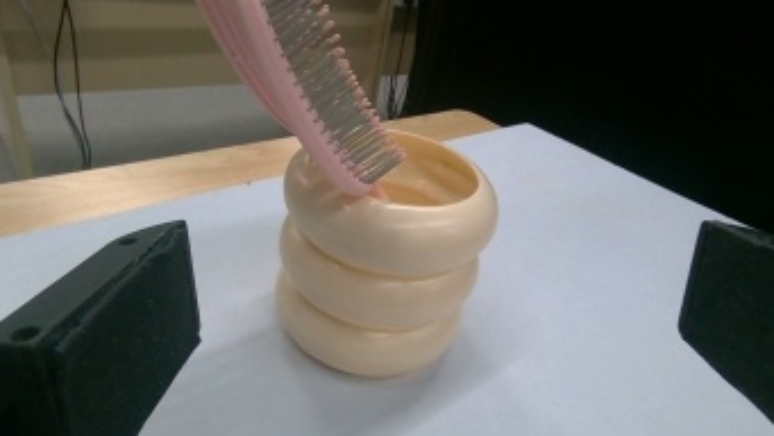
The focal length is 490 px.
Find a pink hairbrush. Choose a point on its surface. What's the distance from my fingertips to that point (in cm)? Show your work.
Where the fingertips would meet: at (429, 238), depth ≈ 11.2 cm
Pink hairbrush: at (259, 26), depth ≈ 13.8 cm
Forward = object depth − fingertip depth = 13.8 − 11.2 = 2.6 cm
Right of the fingertips ≈ -4.5 cm
Down from the fingertips ≈ -5.9 cm
Straight-line distance = √(forward² + right² + down²) = √(2.6² + (-4.5)² + (-5.9)²) = 7.9 cm
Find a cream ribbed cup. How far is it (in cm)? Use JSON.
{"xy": [380, 257], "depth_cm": 20.3}
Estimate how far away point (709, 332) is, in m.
0.088
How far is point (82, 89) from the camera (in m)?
1.320
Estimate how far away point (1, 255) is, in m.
0.276
